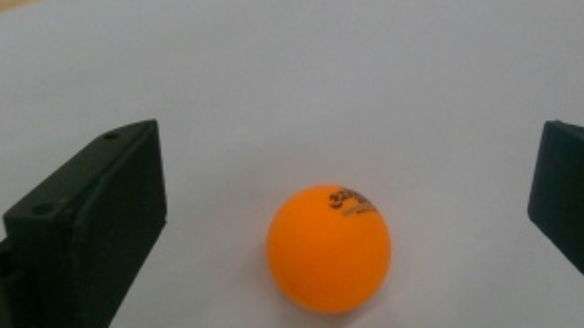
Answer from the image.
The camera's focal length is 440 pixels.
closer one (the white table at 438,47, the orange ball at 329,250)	the orange ball
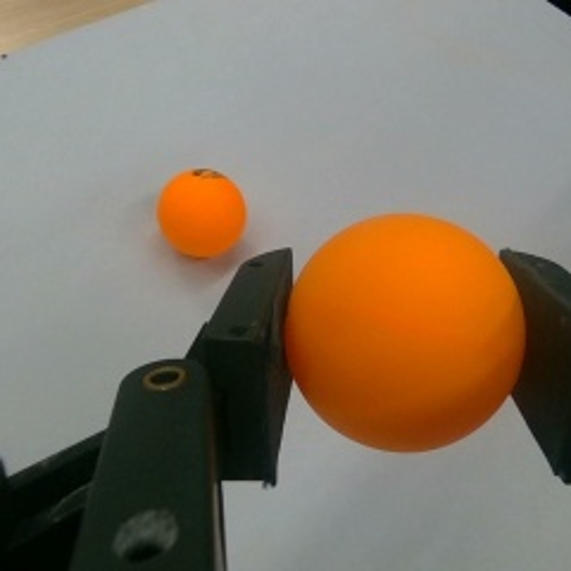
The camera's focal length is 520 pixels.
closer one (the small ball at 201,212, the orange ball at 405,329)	the orange ball
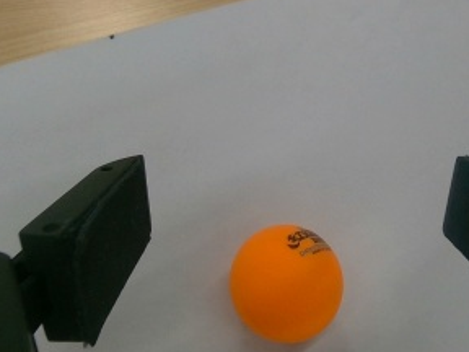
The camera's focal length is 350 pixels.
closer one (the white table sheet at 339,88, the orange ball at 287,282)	the orange ball
